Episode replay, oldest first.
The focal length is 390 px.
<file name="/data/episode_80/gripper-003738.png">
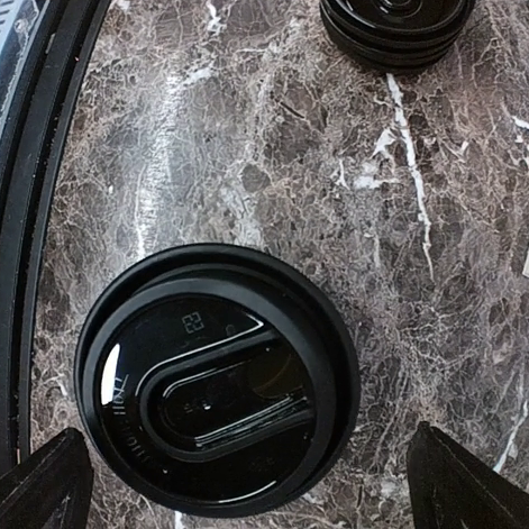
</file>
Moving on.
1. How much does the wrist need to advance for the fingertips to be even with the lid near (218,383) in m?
0.013
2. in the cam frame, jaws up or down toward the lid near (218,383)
up
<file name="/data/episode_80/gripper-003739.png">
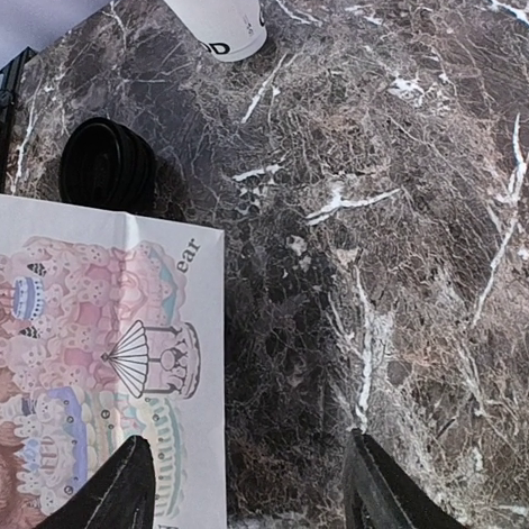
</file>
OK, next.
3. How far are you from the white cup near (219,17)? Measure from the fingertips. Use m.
0.323
